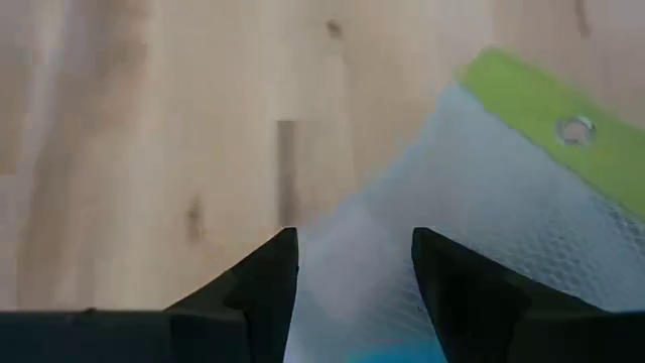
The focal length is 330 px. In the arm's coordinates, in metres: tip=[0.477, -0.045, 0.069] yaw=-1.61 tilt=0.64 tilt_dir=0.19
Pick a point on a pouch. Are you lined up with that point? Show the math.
Pouch: pixel (484, 202)
Going straight down, the gripper lands at: (363, 250)
Error right in the image: about 0.062 m
Error up in the image: about 0.024 m
Image right, in the arm's axes = (cos(yaw), sin(yaw)) = (cos(-1.61), sin(-1.61)) = (-0.039, -0.999)
Image up, in the arm's axes = (-sin(yaw), cos(yaw)) = (0.999, -0.039)
Move = error right * image right + error up * image up = 0.062 * (-0.039, -0.999) + 0.024 * (0.999, -0.039) = (0.022, -0.063) m
New position = tip + move = (0.477, -0.045) + (0.022, -0.063) = (0.499, -0.108) m
Length of the move = sqrt(0.022^2 + (-0.063)^2) = 0.067 m
Lined up (within 0.02 m)? 0.067 >= 0.02, so no
